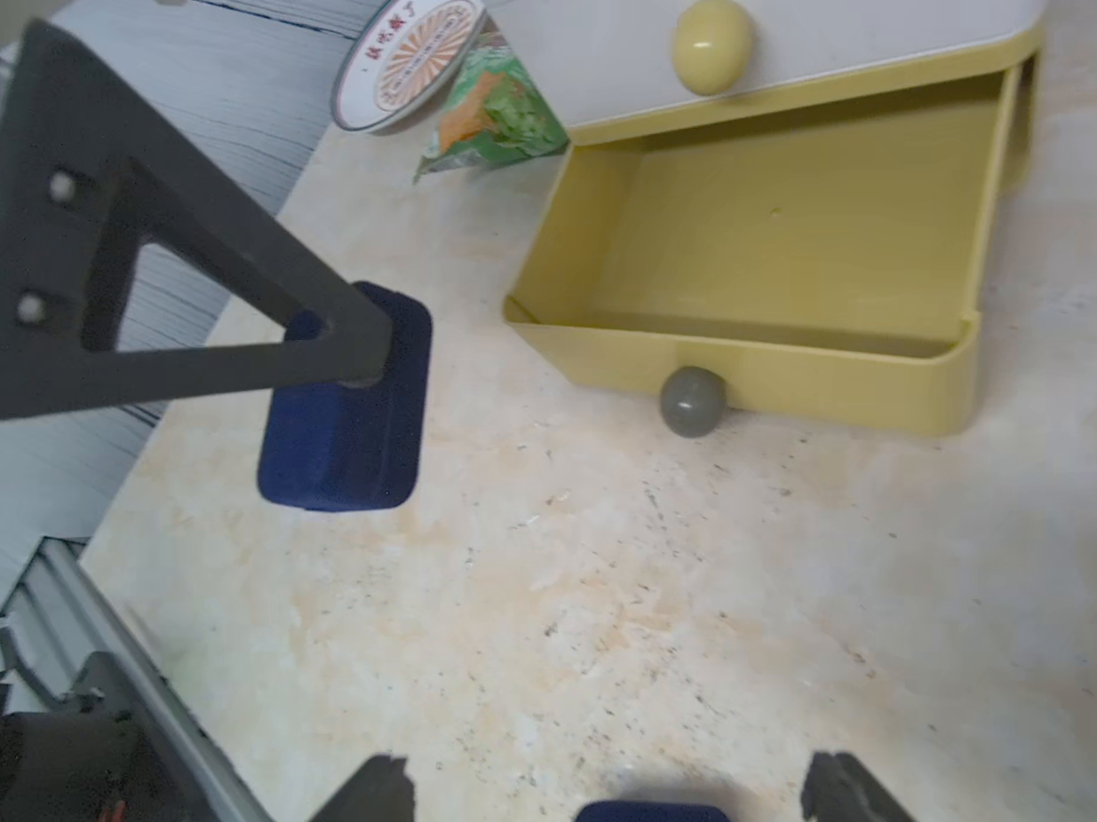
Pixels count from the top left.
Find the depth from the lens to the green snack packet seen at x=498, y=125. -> Around 39.6 cm
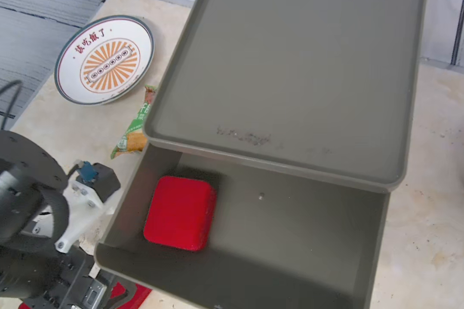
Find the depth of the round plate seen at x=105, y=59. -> Around 55.9 cm
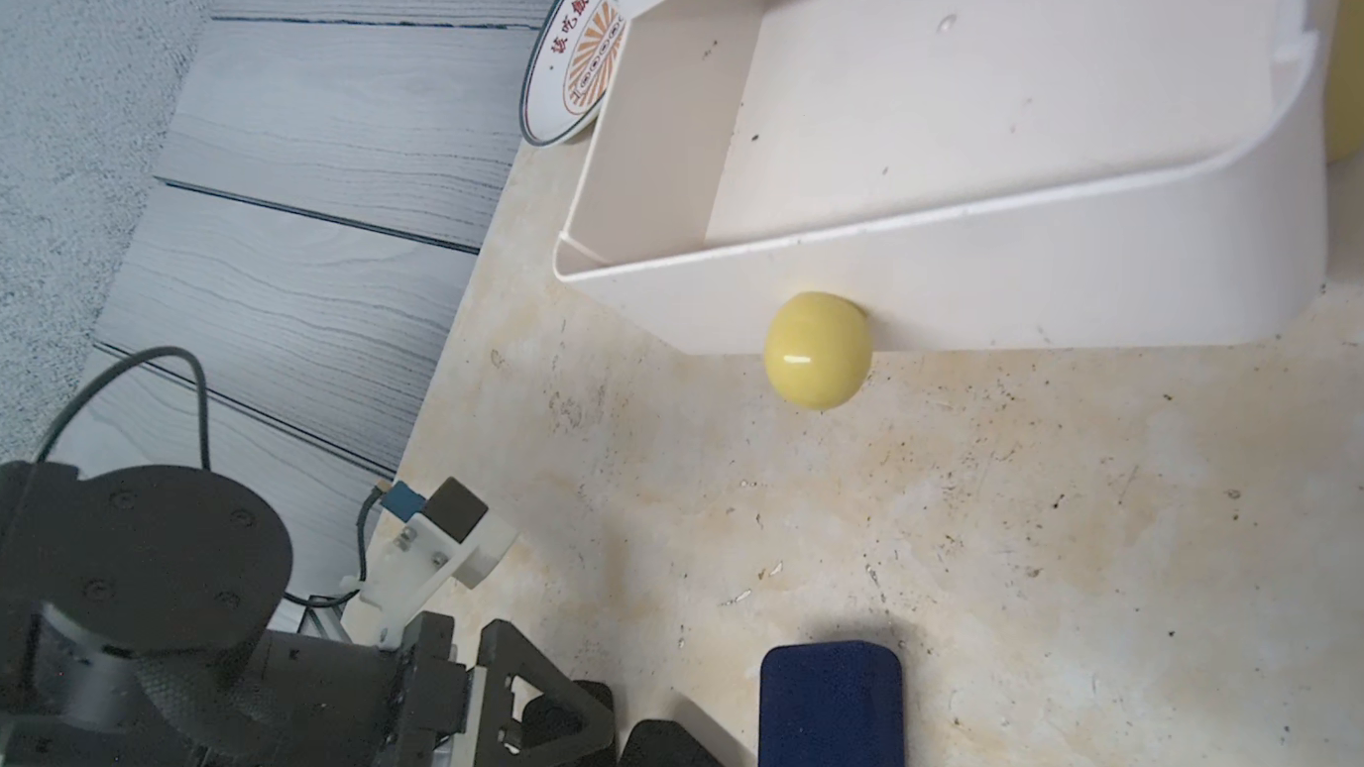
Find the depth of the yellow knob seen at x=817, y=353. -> Around 16.5 cm
